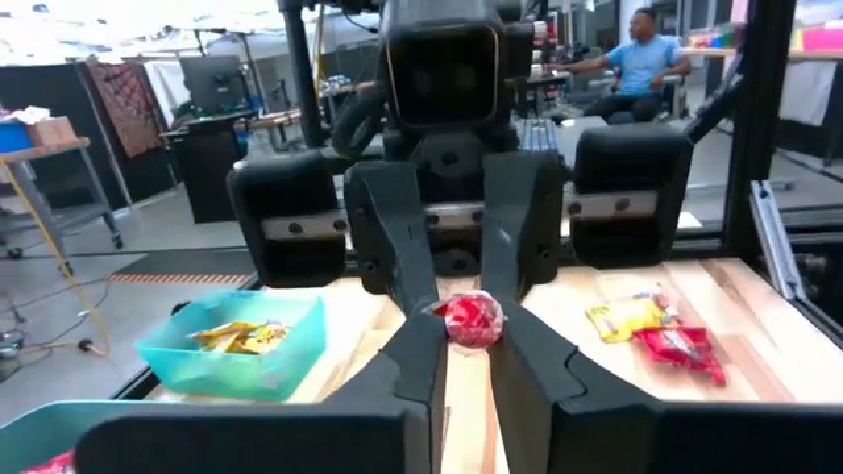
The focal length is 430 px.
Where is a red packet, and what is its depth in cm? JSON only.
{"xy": [677, 346], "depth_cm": 41.2}
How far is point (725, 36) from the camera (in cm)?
246.6
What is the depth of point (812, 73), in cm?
294.7
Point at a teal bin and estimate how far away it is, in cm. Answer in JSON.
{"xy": [232, 375], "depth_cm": 44.6}
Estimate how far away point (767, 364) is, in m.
0.395
